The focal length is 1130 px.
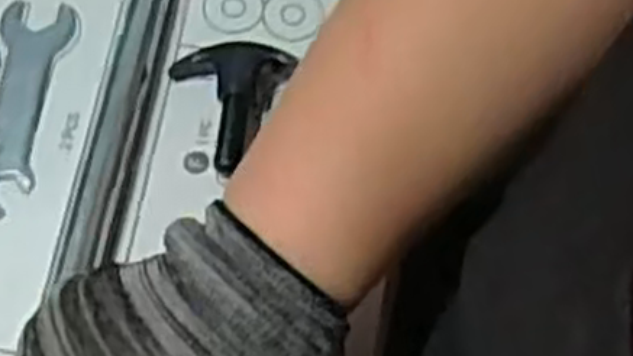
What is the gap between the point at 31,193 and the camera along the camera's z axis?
1.385 feet

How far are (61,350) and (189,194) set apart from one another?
0.117 meters

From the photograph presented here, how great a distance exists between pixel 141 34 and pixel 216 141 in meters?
0.060

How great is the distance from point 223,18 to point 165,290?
0.160m

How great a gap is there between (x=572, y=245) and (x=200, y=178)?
0.200 meters

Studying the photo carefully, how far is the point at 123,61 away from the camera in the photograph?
17.75 inches

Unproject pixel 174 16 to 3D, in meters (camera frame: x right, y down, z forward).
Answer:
(-0.058, -0.066, 0.458)

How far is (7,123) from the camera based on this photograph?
0.434 metres

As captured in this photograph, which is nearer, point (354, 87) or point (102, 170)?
point (354, 87)

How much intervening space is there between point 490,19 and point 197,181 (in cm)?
14.3

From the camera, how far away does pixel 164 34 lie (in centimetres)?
45.5

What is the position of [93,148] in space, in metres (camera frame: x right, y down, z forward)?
(-0.086, -0.011, 0.432)

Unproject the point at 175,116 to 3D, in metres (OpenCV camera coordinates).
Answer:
(-0.055, -0.024, 0.439)

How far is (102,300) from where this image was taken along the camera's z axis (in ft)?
1.081

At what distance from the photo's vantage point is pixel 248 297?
0.319m

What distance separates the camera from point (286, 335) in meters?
0.320

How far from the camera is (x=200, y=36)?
1.486ft

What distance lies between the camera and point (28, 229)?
41.4 cm

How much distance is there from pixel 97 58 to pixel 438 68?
0.172 m

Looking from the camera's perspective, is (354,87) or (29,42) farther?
(29,42)
